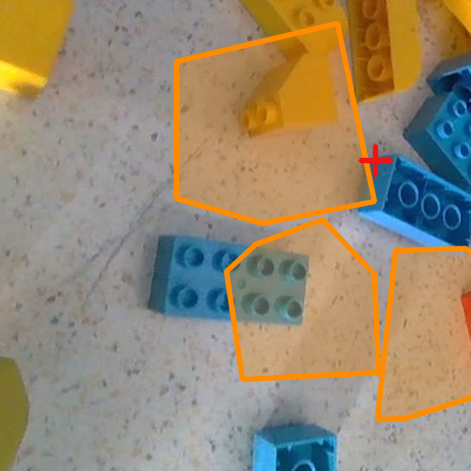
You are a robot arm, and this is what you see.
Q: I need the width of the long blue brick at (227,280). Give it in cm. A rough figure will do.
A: approximately 3 cm
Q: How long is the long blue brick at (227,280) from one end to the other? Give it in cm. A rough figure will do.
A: approximately 7 cm
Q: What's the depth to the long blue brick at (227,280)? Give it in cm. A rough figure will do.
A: approximately 23 cm
